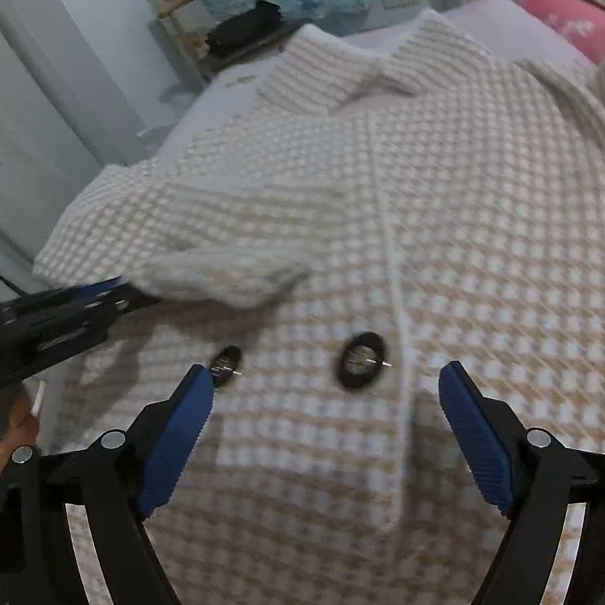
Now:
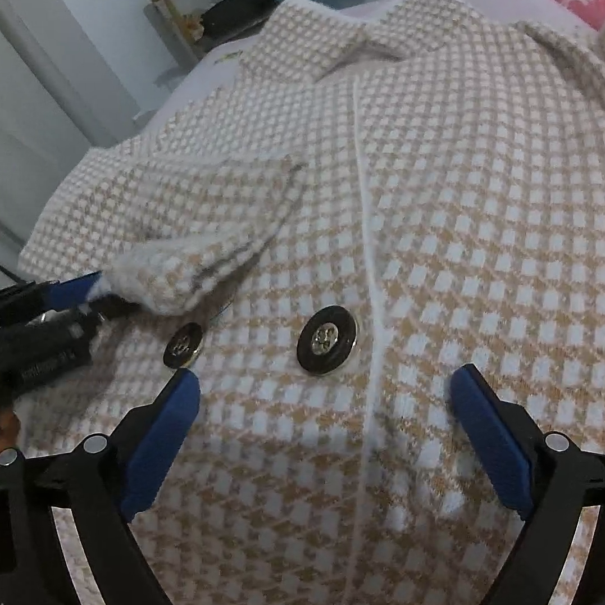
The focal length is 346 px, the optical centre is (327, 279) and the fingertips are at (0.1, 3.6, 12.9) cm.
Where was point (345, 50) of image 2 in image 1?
[359, 84]
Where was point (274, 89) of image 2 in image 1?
[293, 120]
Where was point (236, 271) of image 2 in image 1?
[276, 296]
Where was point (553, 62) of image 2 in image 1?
[554, 101]
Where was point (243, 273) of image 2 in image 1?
[278, 302]
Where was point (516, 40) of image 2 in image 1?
[520, 79]
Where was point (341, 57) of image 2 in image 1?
[355, 91]
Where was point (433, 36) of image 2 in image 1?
[443, 73]
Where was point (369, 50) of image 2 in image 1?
[382, 84]
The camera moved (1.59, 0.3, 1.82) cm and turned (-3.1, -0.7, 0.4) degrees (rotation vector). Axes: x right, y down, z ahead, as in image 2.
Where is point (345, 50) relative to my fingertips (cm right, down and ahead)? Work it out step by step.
Same point in image 1: (359, 84)
Lens distortion: too large to triangulate
Depth ~ 24.2 cm
Right of the camera ~ 1.5 cm
Down from the camera ~ -19.1 cm
Offset = (right, down, depth) - fingertips = (1.5, -19.1, 24.2) - (0.1, 3.6, 12.9) = (1.4, -22.7, 11.3) cm
Between the fingers? no
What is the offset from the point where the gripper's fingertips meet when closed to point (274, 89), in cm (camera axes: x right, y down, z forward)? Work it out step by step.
Same point in image 1: (293, 120)
Lens distortion: too large to triangulate
Depth ~ 25.7 cm
Right of the camera ~ -4.4 cm
Down from the camera ~ -16.0 cm
Offset = (right, down, depth) - fingertips = (-4.4, -16.0, 25.7) - (0.1, 3.6, 12.9) = (-4.5, -19.6, 12.8) cm
Between the fingers? no
